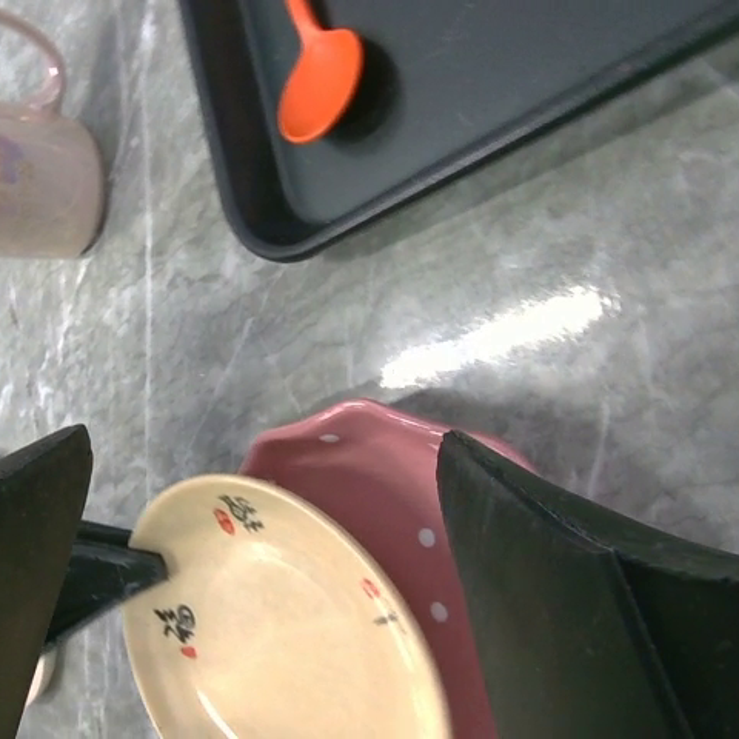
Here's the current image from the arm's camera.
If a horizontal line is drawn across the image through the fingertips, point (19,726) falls below it.
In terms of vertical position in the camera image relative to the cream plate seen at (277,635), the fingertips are further up.
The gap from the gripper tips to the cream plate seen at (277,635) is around 123 mm.
